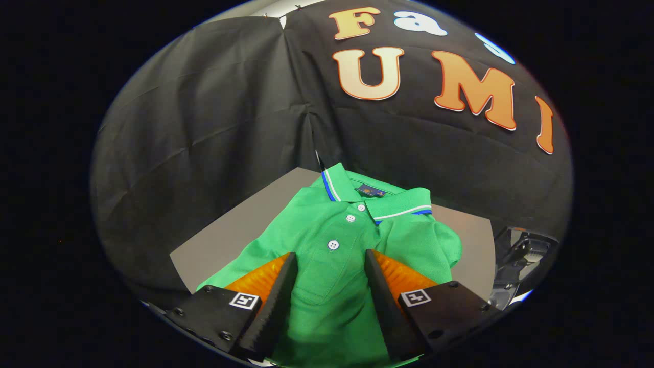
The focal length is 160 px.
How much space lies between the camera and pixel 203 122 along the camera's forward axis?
1.522 feet

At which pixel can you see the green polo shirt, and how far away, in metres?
(336, 240), 0.153 metres

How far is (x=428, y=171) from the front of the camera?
68.1 centimetres

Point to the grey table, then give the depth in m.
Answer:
(225, 240), 0.221 m

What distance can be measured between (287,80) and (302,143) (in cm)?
44.5

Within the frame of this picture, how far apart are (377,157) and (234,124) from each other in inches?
28.40

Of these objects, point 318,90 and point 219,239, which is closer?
point 219,239

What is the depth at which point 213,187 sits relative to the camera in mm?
590

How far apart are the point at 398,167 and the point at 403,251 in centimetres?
71.8

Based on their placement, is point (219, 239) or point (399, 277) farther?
point (219, 239)

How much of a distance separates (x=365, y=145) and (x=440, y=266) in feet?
2.612

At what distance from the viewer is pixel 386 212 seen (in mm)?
183

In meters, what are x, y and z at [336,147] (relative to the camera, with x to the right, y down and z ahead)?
(0.028, -0.261, 0.940)

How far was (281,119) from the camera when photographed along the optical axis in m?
0.758

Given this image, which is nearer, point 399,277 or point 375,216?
point 399,277

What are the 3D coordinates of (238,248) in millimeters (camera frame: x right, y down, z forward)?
(-147, 112, 213)

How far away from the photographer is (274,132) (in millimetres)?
755

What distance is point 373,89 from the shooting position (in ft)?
2.000

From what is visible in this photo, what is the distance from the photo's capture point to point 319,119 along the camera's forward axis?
871mm
